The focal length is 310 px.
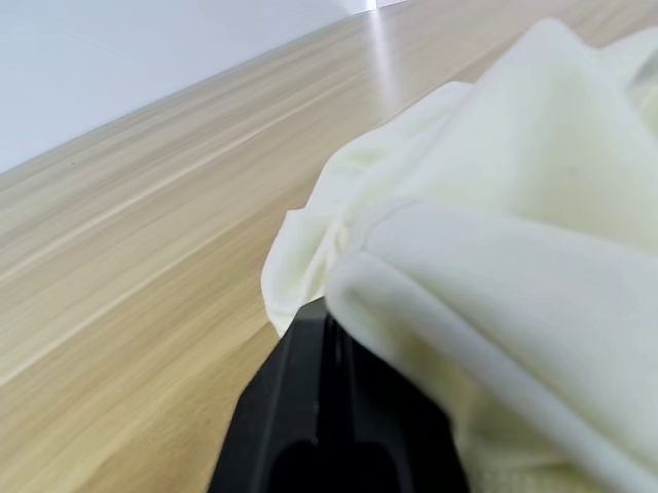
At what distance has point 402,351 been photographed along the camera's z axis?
0.062 meters

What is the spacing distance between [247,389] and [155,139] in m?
0.445

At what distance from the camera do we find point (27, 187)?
389mm

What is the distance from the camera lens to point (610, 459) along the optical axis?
6.6 cm

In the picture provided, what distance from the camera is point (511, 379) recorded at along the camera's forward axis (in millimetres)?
68

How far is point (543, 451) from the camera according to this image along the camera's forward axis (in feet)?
0.222

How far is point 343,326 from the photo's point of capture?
0.214 feet

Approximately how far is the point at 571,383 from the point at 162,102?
0.605 m

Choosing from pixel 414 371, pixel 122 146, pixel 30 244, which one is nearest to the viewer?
pixel 414 371

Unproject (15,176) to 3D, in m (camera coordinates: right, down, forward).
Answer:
(-0.434, -0.124, 0.418)

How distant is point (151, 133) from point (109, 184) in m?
0.131

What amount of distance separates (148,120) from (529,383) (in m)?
0.556

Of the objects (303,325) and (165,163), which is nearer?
(303,325)

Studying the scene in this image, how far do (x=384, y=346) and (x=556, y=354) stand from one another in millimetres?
48

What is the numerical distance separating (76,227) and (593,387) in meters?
0.357

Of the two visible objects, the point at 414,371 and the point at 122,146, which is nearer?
the point at 414,371

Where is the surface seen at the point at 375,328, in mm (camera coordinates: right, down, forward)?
(9, 13, 64)

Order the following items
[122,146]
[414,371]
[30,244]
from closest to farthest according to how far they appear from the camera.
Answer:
[414,371]
[30,244]
[122,146]

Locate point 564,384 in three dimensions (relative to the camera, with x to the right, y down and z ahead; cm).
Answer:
(5.4, 2.8, 7.3)

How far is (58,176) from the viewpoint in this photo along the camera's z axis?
1.280 feet

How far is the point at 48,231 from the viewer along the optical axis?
0.284 meters

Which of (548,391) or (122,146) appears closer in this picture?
(548,391)

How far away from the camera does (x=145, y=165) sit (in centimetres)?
34.5
